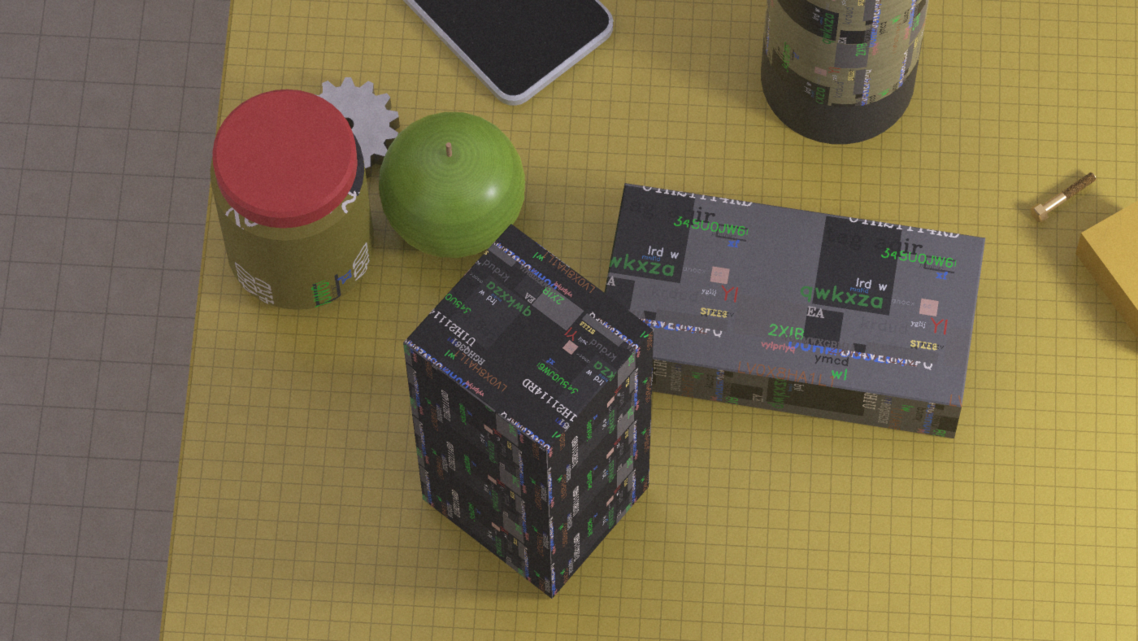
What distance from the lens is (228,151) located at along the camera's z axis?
1.666 metres

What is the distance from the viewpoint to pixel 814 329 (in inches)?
66.80

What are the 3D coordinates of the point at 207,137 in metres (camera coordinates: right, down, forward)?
(-0.251, -0.127, 2.533)

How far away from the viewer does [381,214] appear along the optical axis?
1.767 m

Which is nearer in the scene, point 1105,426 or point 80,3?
point 1105,426

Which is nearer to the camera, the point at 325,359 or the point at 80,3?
the point at 325,359

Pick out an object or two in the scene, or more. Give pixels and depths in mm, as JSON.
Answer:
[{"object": "box", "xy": [532, 409], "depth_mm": 1525}, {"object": "jar", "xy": [292, 199], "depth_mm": 1655}]

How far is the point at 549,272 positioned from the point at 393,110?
0.265m

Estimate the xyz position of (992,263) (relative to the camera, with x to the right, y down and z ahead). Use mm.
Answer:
(204, -28, 1754)

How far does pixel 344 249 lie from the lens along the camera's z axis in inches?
67.03

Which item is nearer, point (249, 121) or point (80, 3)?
point (249, 121)

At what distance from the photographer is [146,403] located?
2.452 metres

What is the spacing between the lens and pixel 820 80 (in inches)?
67.85

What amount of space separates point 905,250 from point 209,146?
91.7 cm

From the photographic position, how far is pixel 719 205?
1723 millimetres

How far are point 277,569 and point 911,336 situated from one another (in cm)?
31.3

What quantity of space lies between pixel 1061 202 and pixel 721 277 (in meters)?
0.179

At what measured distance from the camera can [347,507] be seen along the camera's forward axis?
5.597 ft
